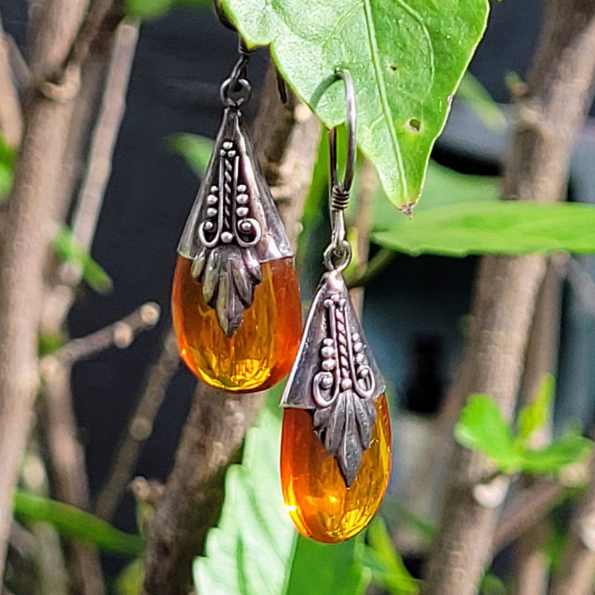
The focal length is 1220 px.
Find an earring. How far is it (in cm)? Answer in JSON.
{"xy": [334, 395], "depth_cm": 11.6}
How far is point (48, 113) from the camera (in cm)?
15.7
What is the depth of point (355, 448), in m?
0.117
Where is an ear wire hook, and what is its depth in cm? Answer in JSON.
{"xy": [347, 181], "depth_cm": 11.5}
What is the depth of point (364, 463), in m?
0.118
